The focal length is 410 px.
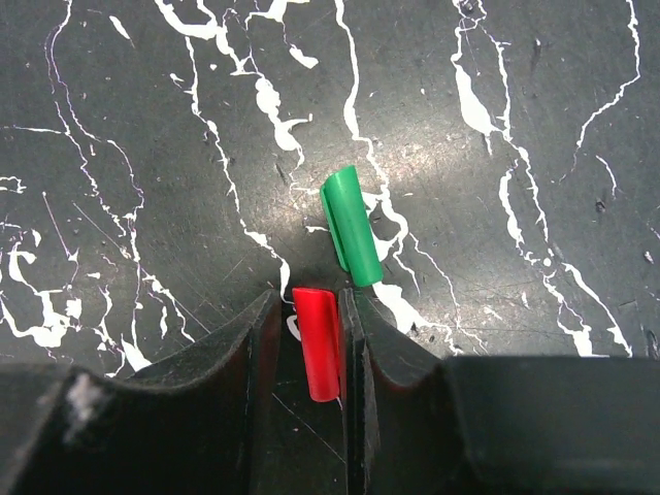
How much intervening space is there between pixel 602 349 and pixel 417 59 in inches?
5.06

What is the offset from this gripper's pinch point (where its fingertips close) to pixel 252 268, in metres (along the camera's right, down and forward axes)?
(-0.022, -0.010, 0.004)

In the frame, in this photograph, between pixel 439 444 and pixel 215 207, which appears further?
pixel 215 207

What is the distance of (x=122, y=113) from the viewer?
15.1 cm

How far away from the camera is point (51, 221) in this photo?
0.154 meters

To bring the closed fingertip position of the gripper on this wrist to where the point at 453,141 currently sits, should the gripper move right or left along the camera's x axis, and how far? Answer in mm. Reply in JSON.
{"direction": "right", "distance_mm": 53}

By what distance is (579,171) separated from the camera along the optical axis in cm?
14.8

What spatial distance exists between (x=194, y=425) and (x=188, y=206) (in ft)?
0.376

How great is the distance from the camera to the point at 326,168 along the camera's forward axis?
0.493 feet

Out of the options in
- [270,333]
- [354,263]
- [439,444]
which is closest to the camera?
[439,444]

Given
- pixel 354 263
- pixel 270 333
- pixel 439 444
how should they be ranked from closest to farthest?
pixel 439 444 → pixel 270 333 → pixel 354 263

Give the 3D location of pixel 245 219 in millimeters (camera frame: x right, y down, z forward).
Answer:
(-32, -12, 152)

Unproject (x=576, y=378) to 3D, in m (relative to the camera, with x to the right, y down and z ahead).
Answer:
(0.020, 0.011, 0.033)

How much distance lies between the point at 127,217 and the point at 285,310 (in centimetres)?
7.0

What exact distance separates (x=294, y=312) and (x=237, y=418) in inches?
3.26

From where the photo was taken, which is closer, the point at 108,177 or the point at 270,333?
the point at 270,333

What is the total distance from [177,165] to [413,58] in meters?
0.095

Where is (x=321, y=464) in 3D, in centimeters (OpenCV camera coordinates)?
(-0.4, 8.3, 15.8)

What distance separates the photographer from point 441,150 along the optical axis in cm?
14.9

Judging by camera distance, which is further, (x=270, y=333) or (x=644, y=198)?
(x=644, y=198)

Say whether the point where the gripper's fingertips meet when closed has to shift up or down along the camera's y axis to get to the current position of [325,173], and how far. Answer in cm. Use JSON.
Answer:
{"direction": "up", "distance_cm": 4.5}

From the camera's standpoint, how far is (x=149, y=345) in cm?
15.6

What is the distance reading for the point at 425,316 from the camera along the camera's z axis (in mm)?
153

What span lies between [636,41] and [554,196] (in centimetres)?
6.2

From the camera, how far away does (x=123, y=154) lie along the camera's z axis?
0.498ft

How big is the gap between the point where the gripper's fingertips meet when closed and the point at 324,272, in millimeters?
11

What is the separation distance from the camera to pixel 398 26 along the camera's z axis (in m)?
0.146
